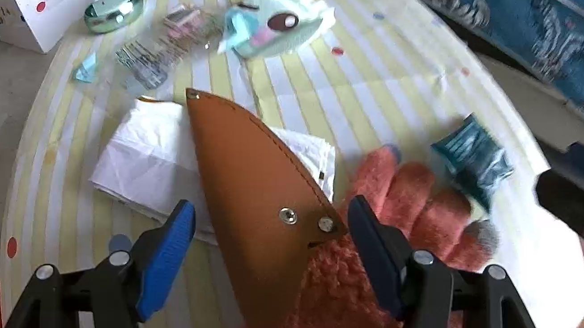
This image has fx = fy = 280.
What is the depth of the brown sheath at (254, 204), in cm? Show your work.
Real size ≈ 5.1 cm
Endpoints: (211, 219), (317, 184)
Size in the image = sqrt((317 - 211)^2 + (219 - 184)^2) = 112 px
Distance from the camera = focal length * real size / size in the image = 280 * 5.1 / 112 = 12.8 cm
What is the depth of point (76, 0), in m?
0.955
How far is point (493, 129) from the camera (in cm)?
16.4
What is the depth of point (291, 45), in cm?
19.7
